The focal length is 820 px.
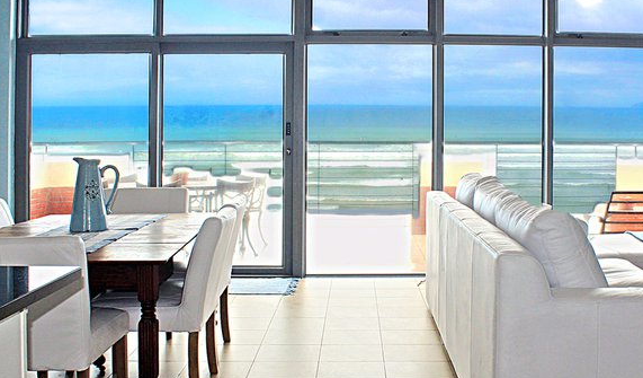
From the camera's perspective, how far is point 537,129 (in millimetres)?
6920

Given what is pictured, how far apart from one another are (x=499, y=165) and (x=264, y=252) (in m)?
2.14

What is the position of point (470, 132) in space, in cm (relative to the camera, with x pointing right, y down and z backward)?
(126, -48, -691)

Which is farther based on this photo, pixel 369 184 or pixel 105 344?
pixel 369 184

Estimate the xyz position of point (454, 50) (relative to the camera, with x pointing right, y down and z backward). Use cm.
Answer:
(111, -116, -686)

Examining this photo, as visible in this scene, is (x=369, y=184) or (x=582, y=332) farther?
(x=369, y=184)

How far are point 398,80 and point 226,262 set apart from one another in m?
3.30

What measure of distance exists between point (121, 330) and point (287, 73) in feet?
13.0

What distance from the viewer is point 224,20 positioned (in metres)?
6.92

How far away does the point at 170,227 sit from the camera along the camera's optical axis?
4.25 meters

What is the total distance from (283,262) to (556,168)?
8.10 ft

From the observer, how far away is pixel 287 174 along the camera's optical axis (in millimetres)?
6962

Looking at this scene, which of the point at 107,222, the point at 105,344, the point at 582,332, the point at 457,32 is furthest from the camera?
the point at 457,32

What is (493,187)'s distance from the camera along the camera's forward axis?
402 cm

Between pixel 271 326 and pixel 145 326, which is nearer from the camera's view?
pixel 145 326

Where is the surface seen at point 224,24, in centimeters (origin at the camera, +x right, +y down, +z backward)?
(-79, -135, -692)

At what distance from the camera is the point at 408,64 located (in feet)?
22.7

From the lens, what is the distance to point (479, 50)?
22.5 feet

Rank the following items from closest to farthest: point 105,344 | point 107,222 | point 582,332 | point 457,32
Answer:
1. point 582,332
2. point 105,344
3. point 107,222
4. point 457,32

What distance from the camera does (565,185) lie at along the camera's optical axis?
6.91m

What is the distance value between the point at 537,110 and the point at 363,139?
4.94 feet

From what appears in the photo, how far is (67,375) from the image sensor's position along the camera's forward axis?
3.95 m

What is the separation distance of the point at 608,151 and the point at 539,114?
27.1 inches
